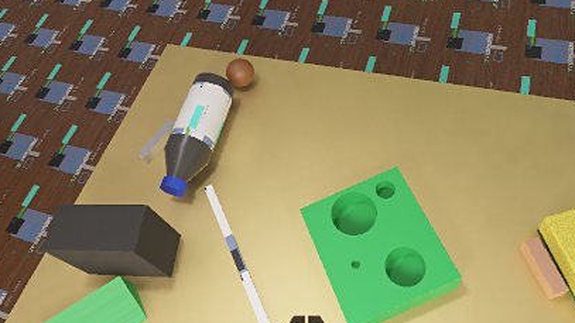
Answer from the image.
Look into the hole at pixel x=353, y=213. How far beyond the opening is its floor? 2.7 cm.
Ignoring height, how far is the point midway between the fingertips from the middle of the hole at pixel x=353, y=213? 17.0 cm.
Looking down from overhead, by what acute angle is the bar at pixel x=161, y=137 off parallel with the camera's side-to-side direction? 55 deg.
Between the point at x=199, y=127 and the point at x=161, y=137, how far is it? 7.9 cm.
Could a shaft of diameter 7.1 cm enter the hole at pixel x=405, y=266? Nope.
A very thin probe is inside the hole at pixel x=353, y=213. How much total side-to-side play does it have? 4.9 cm.
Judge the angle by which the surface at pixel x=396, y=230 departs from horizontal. 0 deg.
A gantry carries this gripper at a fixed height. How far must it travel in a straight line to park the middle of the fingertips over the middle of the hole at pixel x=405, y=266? 11.9 cm.
